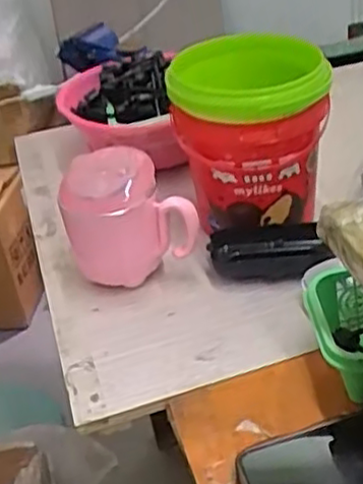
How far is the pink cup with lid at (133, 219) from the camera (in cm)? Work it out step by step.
Endpoints: (61, 214), (198, 214)
Actual size ≈ 11.5 cm
Size in pixels = 198 - 61 = 137 px
Focal length ≈ 710 px
Distance from the camera = focal length * actual size / size in pixels = 710 * 11.5 / 137 = 59.6 cm
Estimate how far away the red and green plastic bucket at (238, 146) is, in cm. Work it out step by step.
Endpoints: (249, 33), (249, 225)
Actual size ≈ 17.2 cm
Size in pixels = 225 - 33 = 192 px
Distance from the camera = focal length * actual size / size in pixels = 710 * 17.2 / 192 = 63.6 cm
